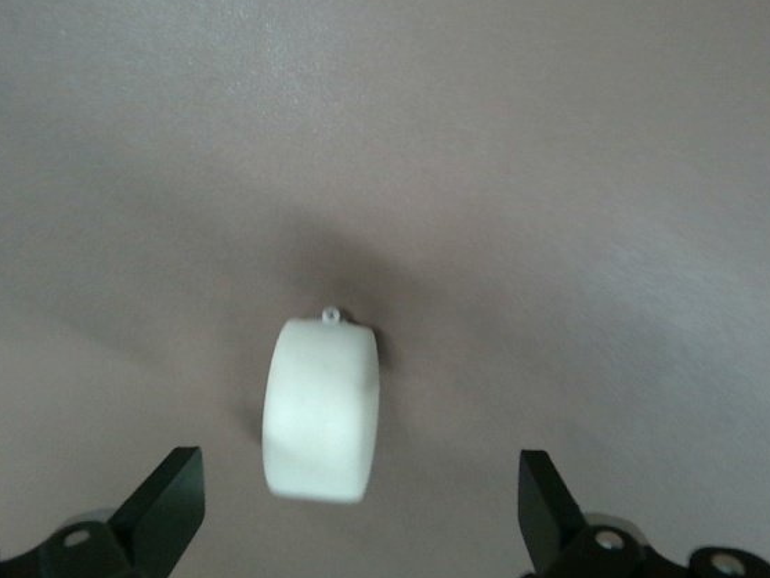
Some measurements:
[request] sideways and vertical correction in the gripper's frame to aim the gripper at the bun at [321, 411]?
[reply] Left by 0.5 inches, then up by 0.8 inches.
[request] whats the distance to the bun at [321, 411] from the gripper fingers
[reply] Roughly 1.0 inches.
